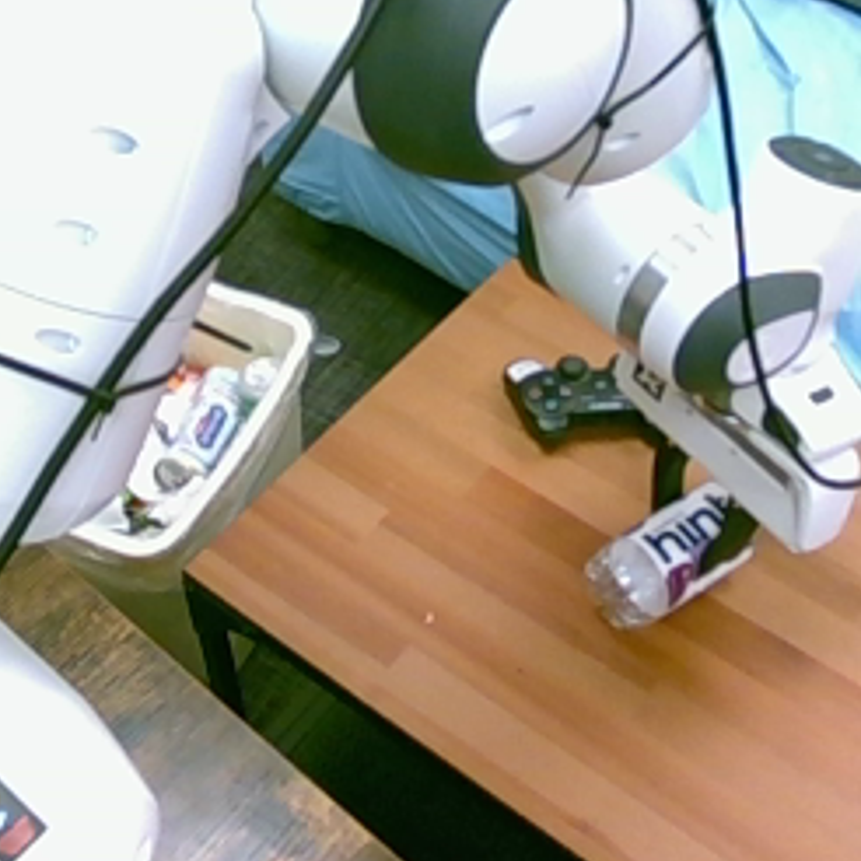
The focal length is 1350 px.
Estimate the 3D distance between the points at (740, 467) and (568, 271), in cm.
20.9
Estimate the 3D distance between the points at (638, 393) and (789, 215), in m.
0.247
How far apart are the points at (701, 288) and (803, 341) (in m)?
0.086
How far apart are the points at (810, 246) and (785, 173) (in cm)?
4.5
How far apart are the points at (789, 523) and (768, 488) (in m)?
0.027
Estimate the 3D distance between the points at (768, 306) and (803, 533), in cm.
19.8
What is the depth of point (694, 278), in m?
0.768
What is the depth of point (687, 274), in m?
0.770
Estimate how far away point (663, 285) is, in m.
0.776
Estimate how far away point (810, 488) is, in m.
0.863
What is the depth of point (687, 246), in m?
0.779
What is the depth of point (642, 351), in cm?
80.4
